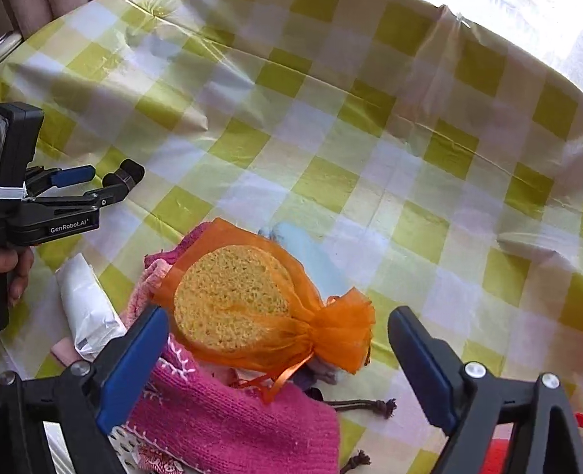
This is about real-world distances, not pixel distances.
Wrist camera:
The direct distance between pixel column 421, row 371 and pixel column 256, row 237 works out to 15.2 cm.
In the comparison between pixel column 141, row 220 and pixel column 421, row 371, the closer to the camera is pixel column 421, row 371.
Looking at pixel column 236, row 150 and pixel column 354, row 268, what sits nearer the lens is pixel column 354, row 268.
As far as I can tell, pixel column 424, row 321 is 24.7 cm from the camera.
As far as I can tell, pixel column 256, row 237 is 21.2 cm from the camera.
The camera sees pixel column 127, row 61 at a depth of 28.9 cm.
